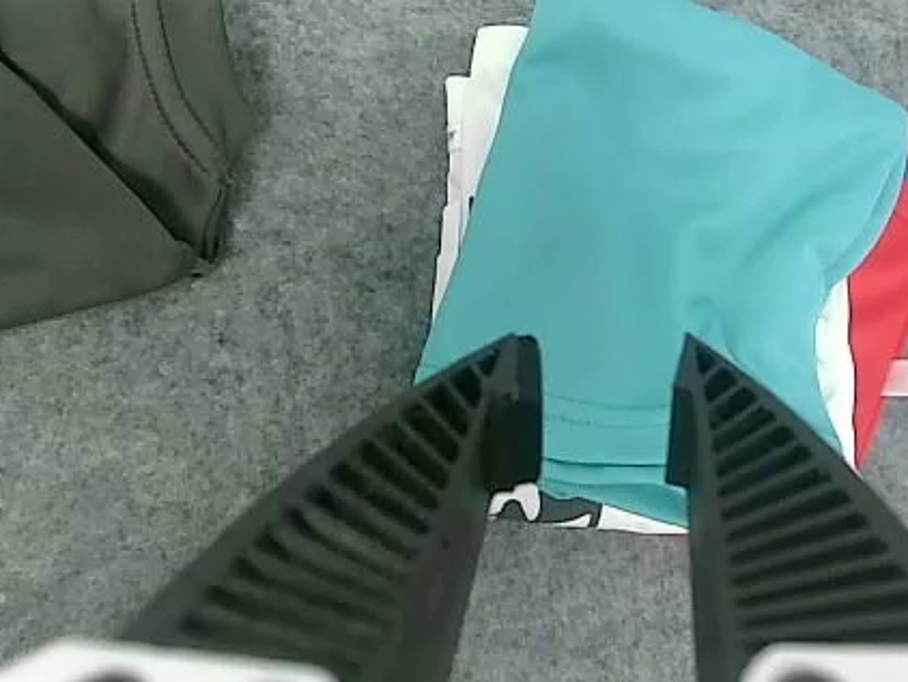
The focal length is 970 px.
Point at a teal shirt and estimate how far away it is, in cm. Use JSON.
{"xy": [674, 209], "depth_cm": 31.6}
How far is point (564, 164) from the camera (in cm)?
30.8
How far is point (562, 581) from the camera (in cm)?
31.9
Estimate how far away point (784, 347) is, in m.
0.307
